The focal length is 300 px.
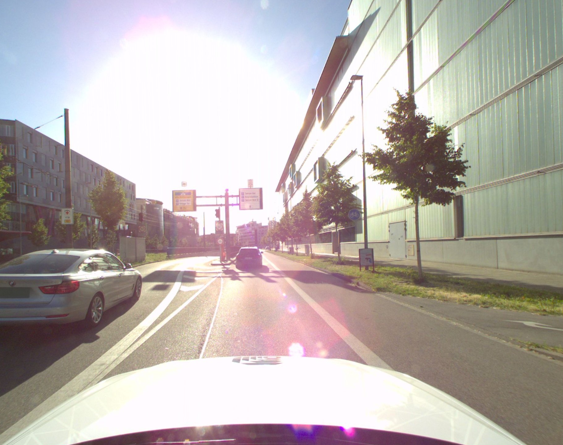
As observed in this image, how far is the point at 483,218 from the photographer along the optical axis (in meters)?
15.2

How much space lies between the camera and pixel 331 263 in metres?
21.4

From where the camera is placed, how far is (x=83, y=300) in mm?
4942

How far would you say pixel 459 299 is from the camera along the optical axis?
802 centimetres

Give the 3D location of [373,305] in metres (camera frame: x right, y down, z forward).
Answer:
(2.28, 2.09, 7.77)

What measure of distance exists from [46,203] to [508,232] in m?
80.3

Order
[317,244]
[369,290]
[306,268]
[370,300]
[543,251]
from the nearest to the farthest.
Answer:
[370,300]
[369,290]
[543,251]
[306,268]
[317,244]

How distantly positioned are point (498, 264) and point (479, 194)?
3414 millimetres

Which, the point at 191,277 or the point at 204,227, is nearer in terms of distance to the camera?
the point at 191,277

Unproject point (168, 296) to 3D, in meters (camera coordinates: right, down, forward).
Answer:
(-3.46, 2.20, 8.56)

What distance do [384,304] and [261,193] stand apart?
25068 millimetres

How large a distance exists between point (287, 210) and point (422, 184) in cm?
3977

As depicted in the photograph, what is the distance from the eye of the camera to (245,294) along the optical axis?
9.11 m

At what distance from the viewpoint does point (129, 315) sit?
6.17m

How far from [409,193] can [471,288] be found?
3562 millimetres

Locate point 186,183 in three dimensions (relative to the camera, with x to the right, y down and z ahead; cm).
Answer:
(-1038, -410, 3155)

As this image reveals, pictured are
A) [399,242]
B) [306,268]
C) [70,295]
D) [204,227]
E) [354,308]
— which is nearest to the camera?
[70,295]

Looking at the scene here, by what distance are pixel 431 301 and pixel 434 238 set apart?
11.9m

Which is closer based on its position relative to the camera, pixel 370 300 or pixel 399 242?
pixel 370 300

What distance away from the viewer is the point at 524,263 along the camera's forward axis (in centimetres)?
1296

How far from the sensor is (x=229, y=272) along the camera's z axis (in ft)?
53.6

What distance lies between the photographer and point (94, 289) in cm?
539

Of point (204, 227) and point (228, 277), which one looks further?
point (204, 227)
